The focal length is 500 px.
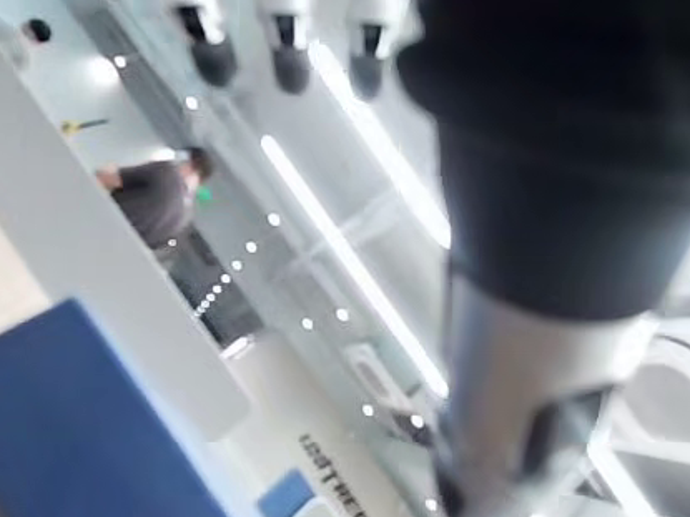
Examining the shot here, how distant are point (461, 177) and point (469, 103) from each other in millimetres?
11

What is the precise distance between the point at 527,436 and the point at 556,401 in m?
0.014

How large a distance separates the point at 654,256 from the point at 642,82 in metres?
0.021

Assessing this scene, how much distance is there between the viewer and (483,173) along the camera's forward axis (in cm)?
6.3

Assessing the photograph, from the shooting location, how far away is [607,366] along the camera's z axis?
7.6 cm

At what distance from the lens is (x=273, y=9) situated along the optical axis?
0.589 ft

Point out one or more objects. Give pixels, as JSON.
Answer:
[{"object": "folder", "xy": [64, 454]}]

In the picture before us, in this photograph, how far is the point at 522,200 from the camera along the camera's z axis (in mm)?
62

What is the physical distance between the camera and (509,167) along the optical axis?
2.36 inches

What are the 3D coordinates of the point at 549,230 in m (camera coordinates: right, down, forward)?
(0.025, -0.004, 0.062)

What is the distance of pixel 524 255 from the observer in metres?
0.065

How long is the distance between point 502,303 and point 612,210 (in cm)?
2.0

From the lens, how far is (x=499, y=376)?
0.083 metres

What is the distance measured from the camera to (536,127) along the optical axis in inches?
2.11

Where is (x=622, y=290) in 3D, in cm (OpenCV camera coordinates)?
(3.5, 0.4, 6.2)
